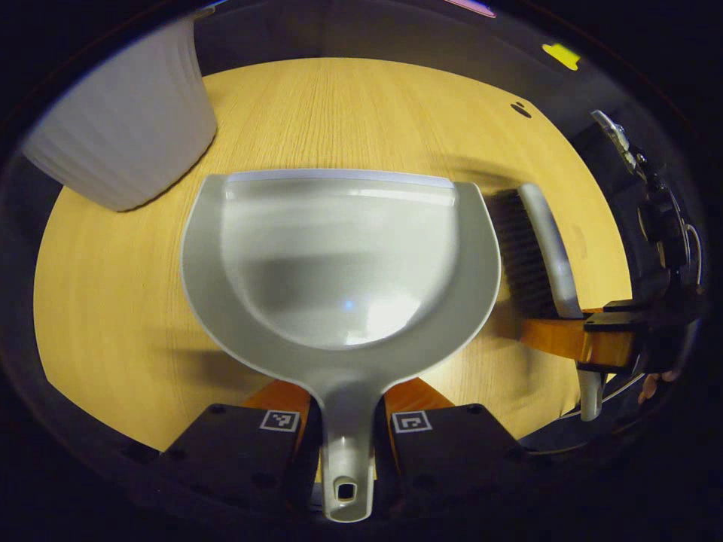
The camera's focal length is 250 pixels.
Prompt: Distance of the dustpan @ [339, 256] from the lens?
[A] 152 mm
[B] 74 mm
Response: A

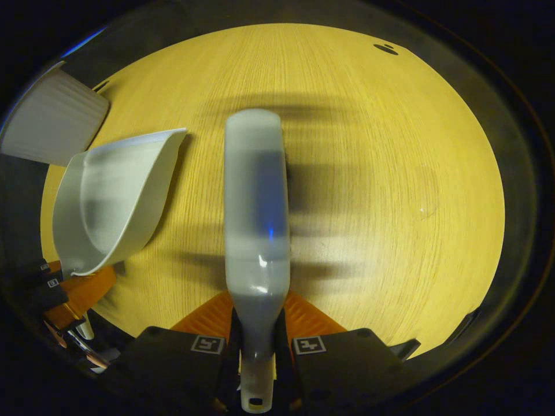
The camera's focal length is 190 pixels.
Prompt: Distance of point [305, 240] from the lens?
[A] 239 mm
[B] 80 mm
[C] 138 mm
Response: C

